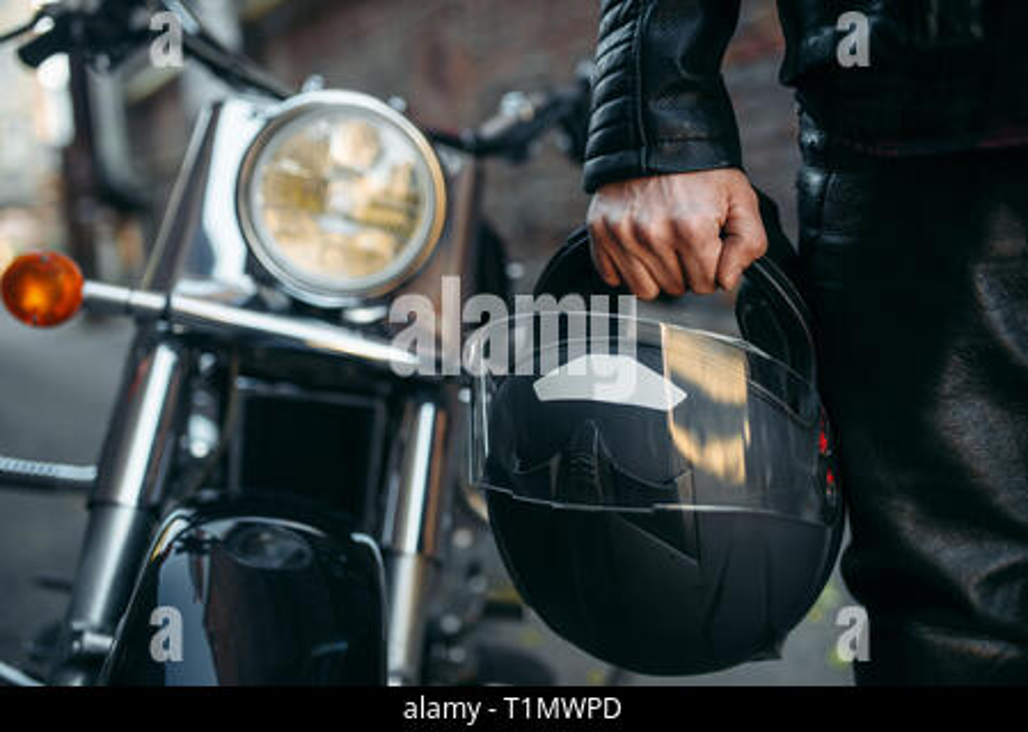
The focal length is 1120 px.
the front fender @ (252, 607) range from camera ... 76.2 cm
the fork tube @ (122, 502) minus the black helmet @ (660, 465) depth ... 18.7 cm
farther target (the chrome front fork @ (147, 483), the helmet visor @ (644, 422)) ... The chrome front fork
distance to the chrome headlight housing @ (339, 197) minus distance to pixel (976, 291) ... 26.7 cm
